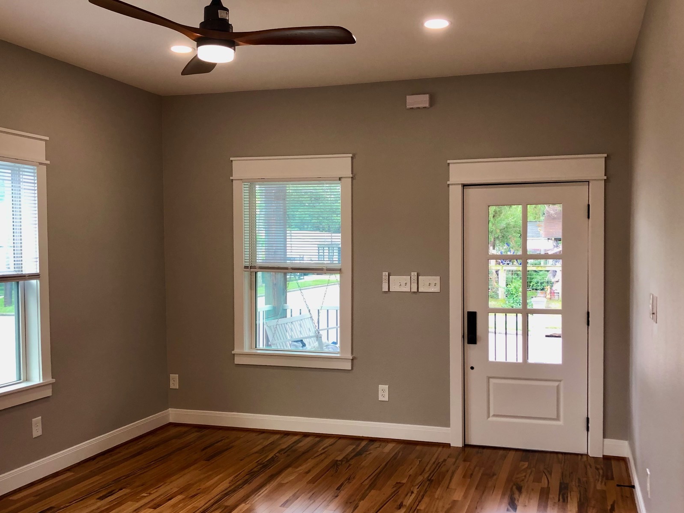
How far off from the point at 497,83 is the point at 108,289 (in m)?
3.19

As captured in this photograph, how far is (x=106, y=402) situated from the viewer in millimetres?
4720

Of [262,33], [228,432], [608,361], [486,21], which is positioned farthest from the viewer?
[228,432]

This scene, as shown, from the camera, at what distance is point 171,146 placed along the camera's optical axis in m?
5.41

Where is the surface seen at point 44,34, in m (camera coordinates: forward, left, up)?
(3.83, 1.72, 1.29)

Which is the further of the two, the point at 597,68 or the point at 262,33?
the point at 597,68

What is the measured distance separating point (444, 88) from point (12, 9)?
278 centimetres

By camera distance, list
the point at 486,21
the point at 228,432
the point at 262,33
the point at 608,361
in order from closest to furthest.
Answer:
the point at 262,33 → the point at 486,21 → the point at 608,361 → the point at 228,432

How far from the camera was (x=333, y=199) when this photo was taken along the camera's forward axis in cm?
503

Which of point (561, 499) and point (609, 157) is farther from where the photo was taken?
point (609, 157)

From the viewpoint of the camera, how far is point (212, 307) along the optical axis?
532cm

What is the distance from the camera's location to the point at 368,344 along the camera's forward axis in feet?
16.2

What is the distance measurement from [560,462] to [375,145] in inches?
103

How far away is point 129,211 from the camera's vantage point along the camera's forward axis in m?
4.99

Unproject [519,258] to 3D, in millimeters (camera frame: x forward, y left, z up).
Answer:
(4564, -1268, -13)

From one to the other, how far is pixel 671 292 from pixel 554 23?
1895 millimetres

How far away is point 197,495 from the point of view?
151 inches

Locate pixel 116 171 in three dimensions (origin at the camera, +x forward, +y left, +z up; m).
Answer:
(4.87, 1.68, 0.63)

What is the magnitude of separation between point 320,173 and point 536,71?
1727 mm

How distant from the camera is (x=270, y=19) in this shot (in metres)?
3.61

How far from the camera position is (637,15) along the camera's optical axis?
11.4ft

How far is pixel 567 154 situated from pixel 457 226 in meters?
0.90

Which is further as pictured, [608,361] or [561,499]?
[608,361]
